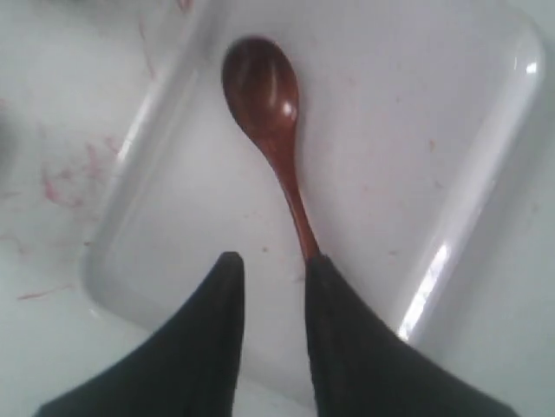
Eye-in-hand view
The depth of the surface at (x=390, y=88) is 25.8 centimetres.
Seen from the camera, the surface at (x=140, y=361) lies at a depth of 7.3 centimetres.
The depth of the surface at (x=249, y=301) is 24.9 centimetres.
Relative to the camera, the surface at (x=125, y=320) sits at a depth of 24.3 centimetres.
